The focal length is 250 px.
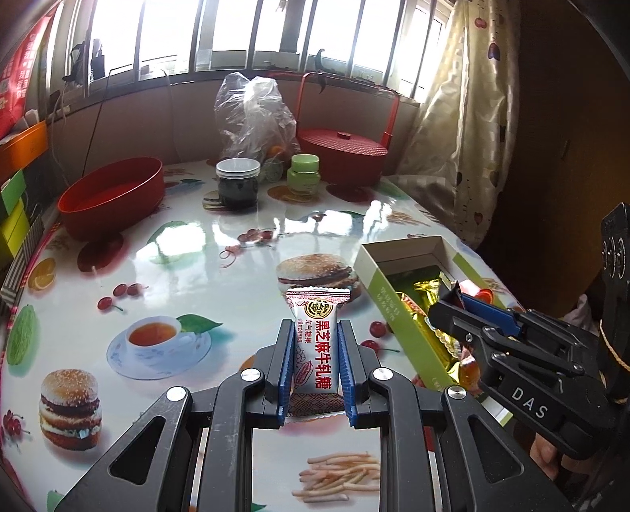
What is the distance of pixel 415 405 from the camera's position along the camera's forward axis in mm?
60

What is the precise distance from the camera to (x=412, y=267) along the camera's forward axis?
0.310 metres

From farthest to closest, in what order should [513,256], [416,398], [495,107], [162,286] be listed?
1. [513,256]
2. [495,107]
3. [162,286]
4. [416,398]

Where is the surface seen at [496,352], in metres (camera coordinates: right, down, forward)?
(0.085, 0.044, 0.085)

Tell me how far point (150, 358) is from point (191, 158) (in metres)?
0.503

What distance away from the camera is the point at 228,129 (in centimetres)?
42.1

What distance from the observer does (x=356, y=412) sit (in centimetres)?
6.3

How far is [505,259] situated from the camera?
79.1 cm

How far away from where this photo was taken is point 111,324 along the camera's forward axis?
0.582ft

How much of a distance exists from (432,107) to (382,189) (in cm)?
45.1

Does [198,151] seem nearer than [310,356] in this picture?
No

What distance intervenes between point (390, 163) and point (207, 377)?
817 mm

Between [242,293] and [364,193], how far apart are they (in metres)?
0.332

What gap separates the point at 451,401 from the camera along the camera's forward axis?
0.059 metres

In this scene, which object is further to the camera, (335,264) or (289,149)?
(289,149)

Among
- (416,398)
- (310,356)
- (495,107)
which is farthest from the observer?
(495,107)

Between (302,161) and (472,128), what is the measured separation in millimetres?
586

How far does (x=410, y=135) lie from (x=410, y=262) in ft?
2.067

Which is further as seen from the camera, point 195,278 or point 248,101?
point 248,101

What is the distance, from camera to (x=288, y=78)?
1.611 ft

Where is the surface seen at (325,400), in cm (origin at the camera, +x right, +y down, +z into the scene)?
(0.5, 6.3, 9.4)

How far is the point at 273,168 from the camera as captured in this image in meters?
0.445

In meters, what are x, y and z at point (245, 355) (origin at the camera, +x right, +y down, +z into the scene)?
(-0.059, 0.085, 0.192)
